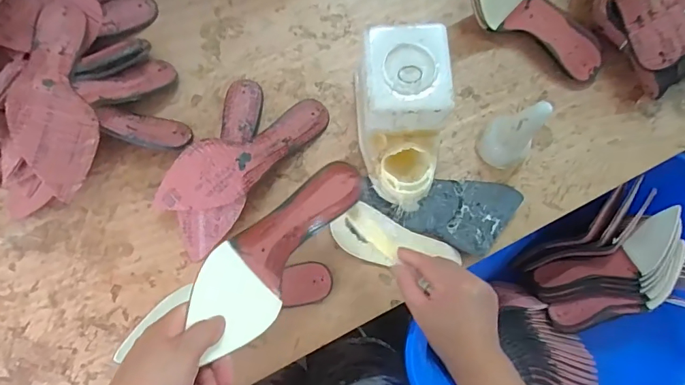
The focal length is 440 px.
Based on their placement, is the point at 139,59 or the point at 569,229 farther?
the point at 569,229

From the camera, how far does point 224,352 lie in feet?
1.204

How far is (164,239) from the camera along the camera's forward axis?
595 millimetres

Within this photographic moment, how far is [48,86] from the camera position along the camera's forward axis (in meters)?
0.487

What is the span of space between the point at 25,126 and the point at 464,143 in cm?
54.6

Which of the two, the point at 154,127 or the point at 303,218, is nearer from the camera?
the point at 303,218

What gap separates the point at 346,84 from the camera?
64.2cm

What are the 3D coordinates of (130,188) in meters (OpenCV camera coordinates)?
(-0.294, -0.005, 0.606)

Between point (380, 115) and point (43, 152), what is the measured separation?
38.8 centimetres

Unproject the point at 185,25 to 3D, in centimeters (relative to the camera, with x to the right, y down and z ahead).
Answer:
(-23.6, -25.2, 65.8)

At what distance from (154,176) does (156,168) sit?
12 mm

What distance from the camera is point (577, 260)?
742 mm

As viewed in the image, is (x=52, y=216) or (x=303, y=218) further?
(x=52, y=216)

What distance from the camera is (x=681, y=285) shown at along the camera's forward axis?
83.5 cm

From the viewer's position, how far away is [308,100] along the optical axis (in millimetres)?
624

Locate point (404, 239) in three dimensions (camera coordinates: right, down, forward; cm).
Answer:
(8.4, 6.3, 59.0)

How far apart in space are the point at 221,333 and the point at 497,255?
0.541m

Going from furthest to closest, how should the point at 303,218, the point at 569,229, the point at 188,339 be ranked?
the point at 569,229 > the point at 303,218 > the point at 188,339

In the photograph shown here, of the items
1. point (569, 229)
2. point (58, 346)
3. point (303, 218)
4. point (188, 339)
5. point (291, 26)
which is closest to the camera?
point (188, 339)

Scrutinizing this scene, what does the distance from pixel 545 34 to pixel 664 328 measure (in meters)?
0.640

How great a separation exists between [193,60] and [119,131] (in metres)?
0.153

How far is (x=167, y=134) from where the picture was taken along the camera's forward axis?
1.964 feet

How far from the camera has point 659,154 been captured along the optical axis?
621 mm
